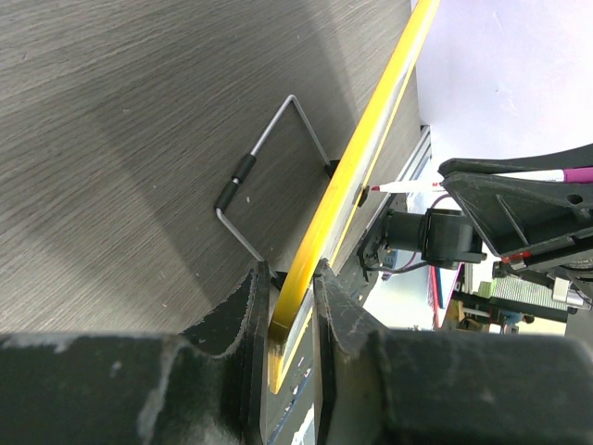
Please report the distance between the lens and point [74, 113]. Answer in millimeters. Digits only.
195

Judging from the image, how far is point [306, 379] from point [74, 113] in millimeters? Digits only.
379

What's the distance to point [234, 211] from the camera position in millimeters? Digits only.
308

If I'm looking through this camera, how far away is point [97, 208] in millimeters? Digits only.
211

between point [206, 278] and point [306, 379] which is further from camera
point [306, 379]

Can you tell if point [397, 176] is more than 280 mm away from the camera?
yes

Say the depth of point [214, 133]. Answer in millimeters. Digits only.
279

